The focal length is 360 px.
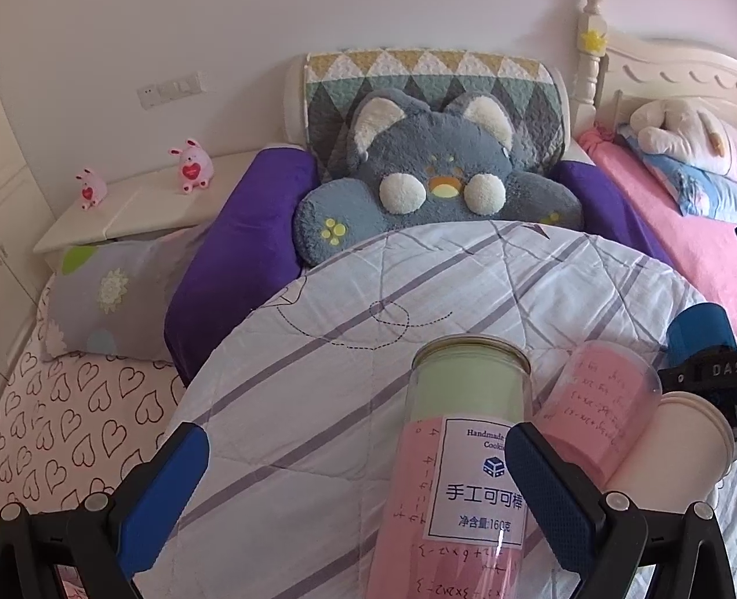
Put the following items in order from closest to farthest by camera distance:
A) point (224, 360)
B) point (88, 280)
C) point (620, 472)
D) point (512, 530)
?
point (512, 530), point (620, 472), point (224, 360), point (88, 280)

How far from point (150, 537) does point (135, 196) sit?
1284 millimetres

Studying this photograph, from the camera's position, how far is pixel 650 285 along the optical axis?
26.8cm

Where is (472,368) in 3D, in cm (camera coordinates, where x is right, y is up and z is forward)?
(4.8, -3.1, 15.9)

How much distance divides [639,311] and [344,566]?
302mm

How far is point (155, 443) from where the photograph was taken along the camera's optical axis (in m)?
0.617

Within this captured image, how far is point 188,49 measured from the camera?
816mm

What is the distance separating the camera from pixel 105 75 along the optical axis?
82.4 centimetres

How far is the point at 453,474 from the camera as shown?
0.125 metres

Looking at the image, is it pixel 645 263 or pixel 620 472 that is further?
pixel 645 263

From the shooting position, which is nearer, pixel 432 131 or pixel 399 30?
pixel 432 131

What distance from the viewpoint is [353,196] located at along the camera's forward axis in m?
0.737

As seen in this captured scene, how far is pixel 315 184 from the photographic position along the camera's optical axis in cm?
80.1

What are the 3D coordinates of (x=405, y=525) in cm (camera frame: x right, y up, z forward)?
(1.5, -8.7, 11.8)

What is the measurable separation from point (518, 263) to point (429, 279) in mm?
85

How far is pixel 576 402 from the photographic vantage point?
0.508 ft

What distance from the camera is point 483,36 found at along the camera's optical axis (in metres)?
0.780

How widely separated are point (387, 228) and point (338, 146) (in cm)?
25.4

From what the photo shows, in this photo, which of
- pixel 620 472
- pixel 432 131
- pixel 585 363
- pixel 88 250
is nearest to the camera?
pixel 620 472

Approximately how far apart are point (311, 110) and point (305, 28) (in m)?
0.309

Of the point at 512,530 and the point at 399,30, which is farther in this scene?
the point at 399,30

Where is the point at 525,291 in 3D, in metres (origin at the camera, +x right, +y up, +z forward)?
(0.127, 0.007, 0.270)

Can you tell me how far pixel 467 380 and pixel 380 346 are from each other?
96mm
